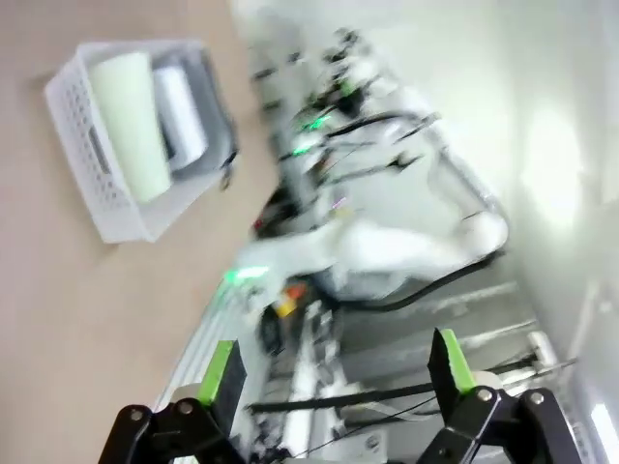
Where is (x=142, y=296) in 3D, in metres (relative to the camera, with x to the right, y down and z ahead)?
(-0.209, 0.074, 0.402)

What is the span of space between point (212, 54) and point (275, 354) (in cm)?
91.3

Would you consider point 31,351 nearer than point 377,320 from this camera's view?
Yes

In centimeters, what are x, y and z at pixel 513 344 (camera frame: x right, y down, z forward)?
(186.9, 98.6, 274.4)

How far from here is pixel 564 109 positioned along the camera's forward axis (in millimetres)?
1968

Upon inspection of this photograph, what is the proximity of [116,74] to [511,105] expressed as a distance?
3437mm

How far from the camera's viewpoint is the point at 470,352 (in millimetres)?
2843

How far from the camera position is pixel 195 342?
2.403 feet

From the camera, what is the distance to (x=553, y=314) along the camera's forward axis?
2.686 m

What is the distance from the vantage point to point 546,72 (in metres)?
2.039

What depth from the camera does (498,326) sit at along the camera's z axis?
293.5cm

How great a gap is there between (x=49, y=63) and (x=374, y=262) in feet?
2.547

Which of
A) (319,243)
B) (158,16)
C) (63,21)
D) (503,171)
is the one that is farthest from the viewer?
(503,171)

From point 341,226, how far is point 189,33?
1.979 ft

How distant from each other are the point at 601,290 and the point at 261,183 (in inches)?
98.27

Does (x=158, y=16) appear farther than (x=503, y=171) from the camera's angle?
No

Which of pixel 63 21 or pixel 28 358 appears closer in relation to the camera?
pixel 28 358

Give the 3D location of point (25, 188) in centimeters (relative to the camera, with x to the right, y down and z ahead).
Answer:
(-26.7, -4.6, 24.9)

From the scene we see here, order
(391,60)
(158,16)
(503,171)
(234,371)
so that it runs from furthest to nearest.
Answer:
(503,171) → (391,60) → (158,16) → (234,371)

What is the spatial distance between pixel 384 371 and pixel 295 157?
6.951 ft

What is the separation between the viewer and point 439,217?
11.258 ft

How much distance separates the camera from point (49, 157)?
11.06 inches

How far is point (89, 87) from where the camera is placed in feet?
0.840
